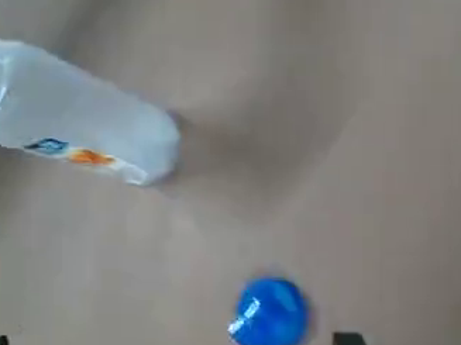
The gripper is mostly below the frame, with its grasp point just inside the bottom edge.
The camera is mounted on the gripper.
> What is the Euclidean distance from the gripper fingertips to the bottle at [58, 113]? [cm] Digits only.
32.6
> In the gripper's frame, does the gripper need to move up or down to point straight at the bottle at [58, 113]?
up
